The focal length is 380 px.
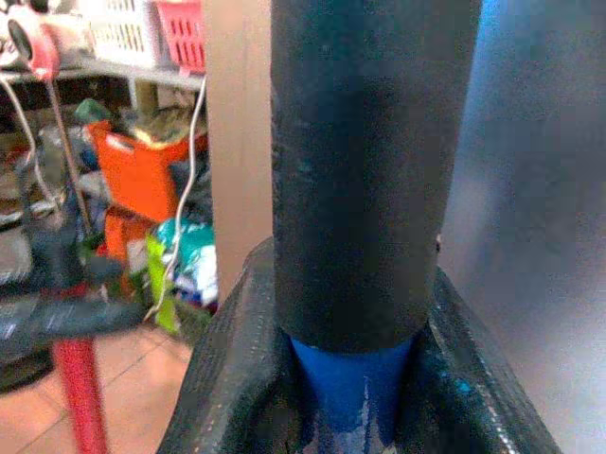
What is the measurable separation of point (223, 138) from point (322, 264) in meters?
0.370

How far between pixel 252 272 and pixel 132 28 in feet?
3.028

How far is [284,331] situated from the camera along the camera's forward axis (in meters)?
0.061

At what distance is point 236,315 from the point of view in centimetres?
6.4

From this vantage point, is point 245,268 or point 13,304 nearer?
point 245,268

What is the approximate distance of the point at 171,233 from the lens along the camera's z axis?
881 millimetres

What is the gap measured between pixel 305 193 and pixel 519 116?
0.749 ft

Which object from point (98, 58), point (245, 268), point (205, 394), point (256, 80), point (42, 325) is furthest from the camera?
point (98, 58)

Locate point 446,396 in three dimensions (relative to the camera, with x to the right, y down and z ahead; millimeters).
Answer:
(21, 26, 56)

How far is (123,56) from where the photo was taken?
0.874 meters

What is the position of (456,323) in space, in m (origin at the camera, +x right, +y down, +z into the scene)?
(0.026, 0.017, 0.063)

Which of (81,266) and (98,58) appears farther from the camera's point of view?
(98,58)

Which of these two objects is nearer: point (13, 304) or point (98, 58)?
point (13, 304)

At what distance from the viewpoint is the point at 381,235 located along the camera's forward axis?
0.052 meters

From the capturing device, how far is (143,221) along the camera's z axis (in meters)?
1.058

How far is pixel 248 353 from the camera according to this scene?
5.8 centimetres

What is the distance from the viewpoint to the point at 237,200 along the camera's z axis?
422 millimetres

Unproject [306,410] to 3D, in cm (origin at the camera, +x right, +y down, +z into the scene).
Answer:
(0.1, 3.2, 6.5)

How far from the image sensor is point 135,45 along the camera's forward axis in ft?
2.711

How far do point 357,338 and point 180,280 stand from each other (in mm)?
943

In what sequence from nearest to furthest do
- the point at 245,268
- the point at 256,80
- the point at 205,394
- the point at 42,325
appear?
1. the point at 205,394
2. the point at 245,268
3. the point at 42,325
4. the point at 256,80

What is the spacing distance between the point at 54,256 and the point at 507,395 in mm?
210

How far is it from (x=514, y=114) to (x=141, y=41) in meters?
0.813
